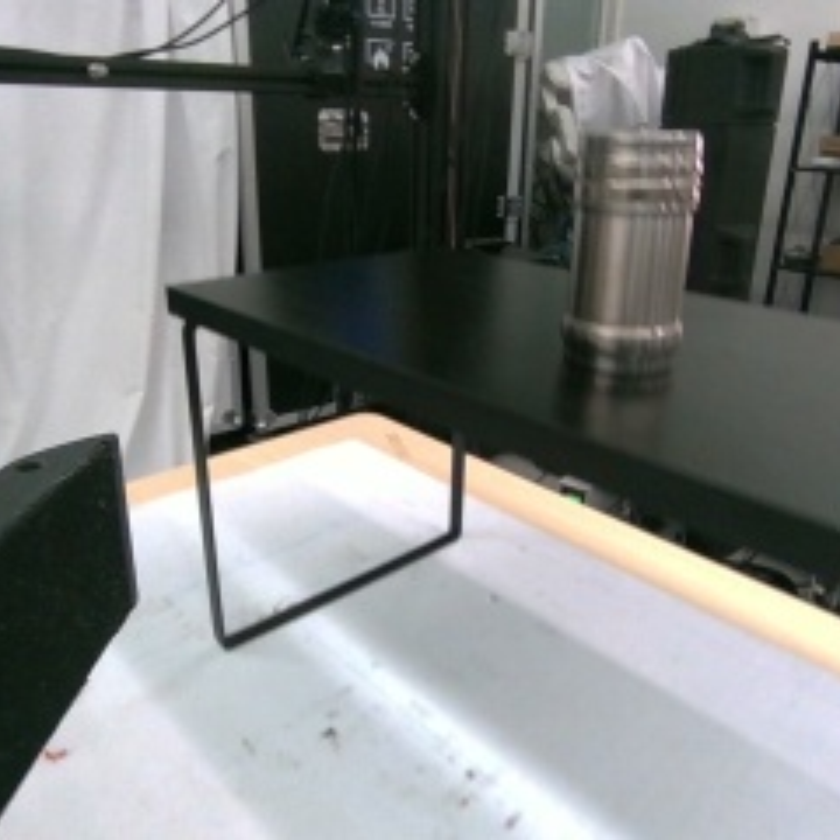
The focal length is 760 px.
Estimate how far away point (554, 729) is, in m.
0.400
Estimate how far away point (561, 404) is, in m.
0.235
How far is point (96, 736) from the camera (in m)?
0.391
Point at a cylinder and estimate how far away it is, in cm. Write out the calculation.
Pixel: (642, 162)
Endpoints: (575, 246), (686, 257)
Span in the image = √((686 − 575)² + (257 − 246)²) = 112 px
Physical span ≈ 3.7 cm
Depth = focal length × physical span / span in the image = 760 × 3.7 / 112 = 25.1 cm
